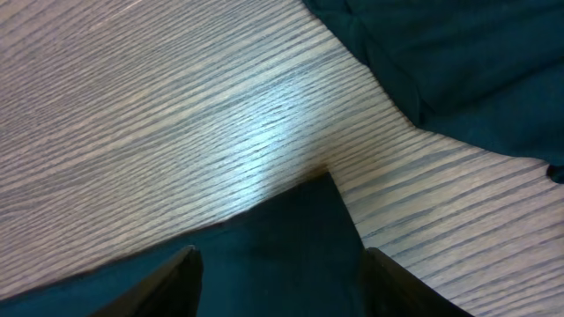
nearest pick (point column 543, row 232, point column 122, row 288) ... Point column 543, row 232.
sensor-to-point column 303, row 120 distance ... 18.2 centimeters.
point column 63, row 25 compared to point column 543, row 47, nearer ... Point column 543, row 47.
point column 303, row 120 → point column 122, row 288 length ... 17.6 centimeters.
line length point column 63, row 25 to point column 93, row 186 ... 11.3 centimeters.
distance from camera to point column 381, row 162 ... 17.9 centimeters.
